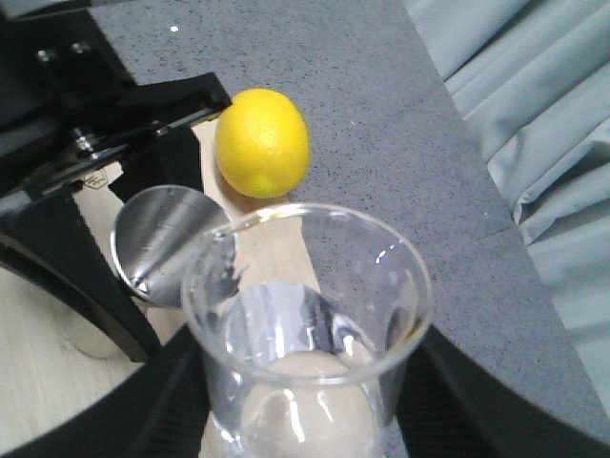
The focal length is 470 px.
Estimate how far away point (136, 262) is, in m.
0.165
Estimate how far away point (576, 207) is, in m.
0.503
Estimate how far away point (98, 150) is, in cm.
15.9
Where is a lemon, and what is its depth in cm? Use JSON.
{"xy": [262, 143], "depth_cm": 29.4}
